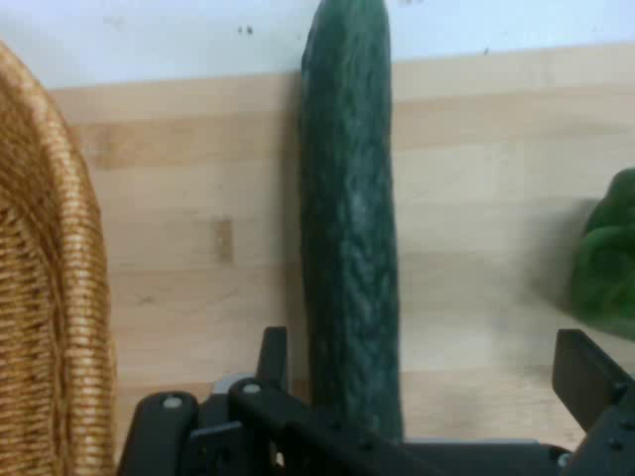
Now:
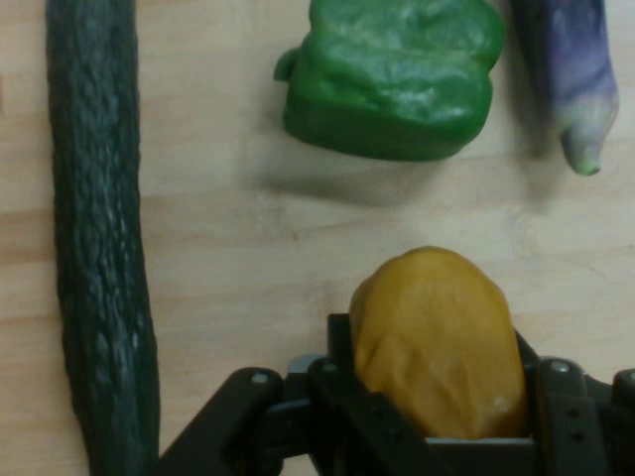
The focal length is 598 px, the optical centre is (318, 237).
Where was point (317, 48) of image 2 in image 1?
out of view
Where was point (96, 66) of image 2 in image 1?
[368, 234]
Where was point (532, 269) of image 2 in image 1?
out of view
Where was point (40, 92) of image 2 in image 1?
[274, 239]
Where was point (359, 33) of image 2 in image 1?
out of view
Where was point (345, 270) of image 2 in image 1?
out of view
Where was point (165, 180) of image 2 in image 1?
[414, 353]
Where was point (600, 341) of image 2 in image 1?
out of view
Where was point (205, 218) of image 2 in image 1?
[462, 404]
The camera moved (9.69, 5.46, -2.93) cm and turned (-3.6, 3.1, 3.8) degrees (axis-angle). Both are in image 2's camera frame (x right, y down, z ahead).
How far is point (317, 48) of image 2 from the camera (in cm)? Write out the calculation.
Same point in image 1: out of view, so can't triangulate
Depth ≈ 21.8 cm
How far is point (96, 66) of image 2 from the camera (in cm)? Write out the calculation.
Same point in image 1: (368, 234)
Lens distortion: small
With the camera's turn undone = (368, 234) rotated by (3.6, -3.1, -3.8) degrees = (334, 194)
Disparity in x = 334 - 96 = 238 px
Pixels from centre = 334 - 318 = 16 px
Depth = (focal length * move right - pixels from centre * move ahead) / disparity = (598 * 9.69 - 16 * (-2.93)) / 238 = (5794.62 - (-46.88)) / 238 = 5841.5 / 238 = 24.5 cm
